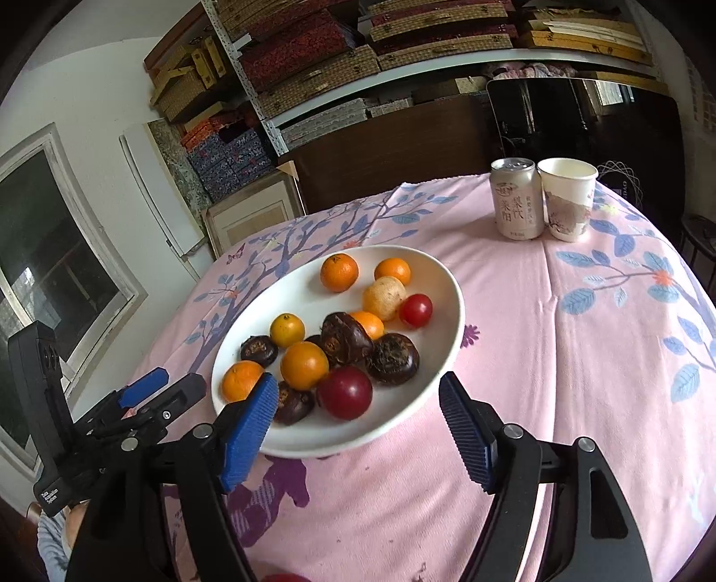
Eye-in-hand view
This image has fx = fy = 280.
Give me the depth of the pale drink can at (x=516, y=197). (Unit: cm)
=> About 25.2 centimetres.
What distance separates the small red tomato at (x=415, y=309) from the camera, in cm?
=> Close to 23.2 centimetres.
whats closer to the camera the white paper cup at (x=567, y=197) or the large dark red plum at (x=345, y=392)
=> The large dark red plum, I think.
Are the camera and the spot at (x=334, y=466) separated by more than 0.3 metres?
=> no
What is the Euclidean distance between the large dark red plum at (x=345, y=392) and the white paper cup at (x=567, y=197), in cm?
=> Somewhere around 28.8 centimetres.
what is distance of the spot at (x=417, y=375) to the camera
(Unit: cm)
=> About 20.2 centimetres from the camera.
